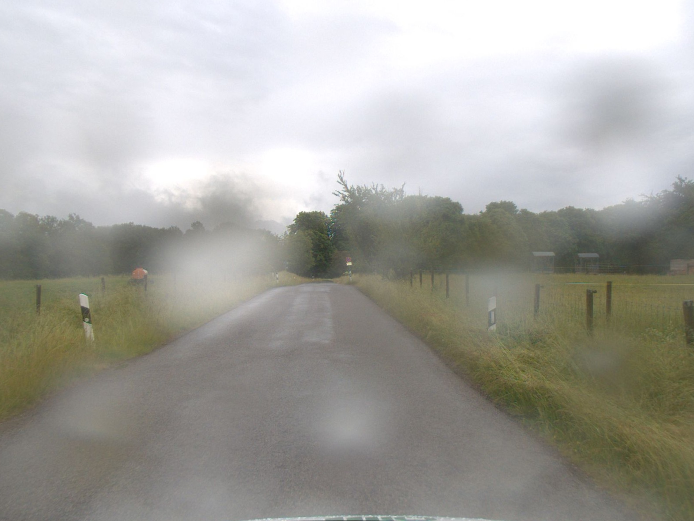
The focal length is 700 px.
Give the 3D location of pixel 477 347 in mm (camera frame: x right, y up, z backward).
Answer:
(1918, -1223, -10278)

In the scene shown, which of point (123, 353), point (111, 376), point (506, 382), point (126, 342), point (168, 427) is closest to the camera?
point (168, 427)

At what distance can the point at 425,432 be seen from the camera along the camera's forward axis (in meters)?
6.50

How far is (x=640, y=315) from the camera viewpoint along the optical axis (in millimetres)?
16728

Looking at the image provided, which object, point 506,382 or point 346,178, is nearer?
point 506,382

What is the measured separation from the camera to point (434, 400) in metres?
7.92

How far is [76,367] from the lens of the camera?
9.66 metres

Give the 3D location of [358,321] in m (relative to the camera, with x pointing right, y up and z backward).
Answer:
(0.29, -1.49, -17.74)

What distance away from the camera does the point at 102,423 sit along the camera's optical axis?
697 cm

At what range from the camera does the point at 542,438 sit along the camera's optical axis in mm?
6844

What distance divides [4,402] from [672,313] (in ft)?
48.5

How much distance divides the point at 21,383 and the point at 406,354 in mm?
5961

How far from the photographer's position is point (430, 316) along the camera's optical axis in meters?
14.9

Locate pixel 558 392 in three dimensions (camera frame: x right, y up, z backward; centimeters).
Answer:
(216, -128, -717)

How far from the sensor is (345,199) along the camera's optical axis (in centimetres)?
5597

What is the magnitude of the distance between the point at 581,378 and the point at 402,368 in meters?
2.90

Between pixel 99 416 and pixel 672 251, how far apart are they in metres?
69.4

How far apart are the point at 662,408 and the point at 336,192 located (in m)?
52.5

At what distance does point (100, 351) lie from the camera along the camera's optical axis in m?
11.1

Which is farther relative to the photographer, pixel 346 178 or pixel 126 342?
pixel 346 178

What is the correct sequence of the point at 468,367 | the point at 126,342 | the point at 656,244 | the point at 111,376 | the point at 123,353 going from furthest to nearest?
the point at 656,244
the point at 126,342
the point at 123,353
the point at 468,367
the point at 111,376

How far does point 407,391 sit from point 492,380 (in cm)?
102

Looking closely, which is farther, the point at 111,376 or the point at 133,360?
the point at 133,360
